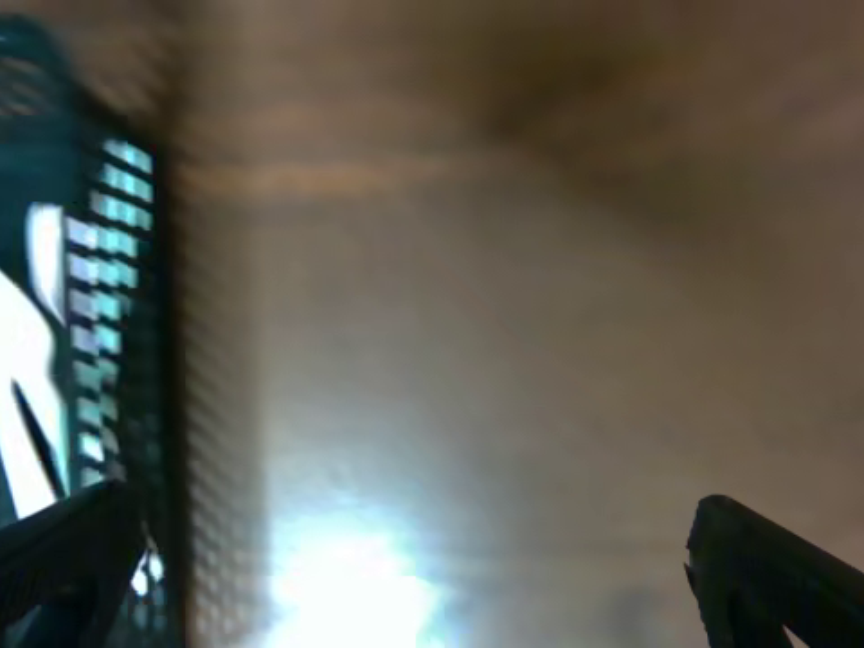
What's the horizontal offset of the basket at (110,252) from the tool tip in this view in metres?
Answer:
0.130 left
What forward advance puts the fingertips level with the basket at (110,252) in metres? Leave out the unit.
Answer:
0.168
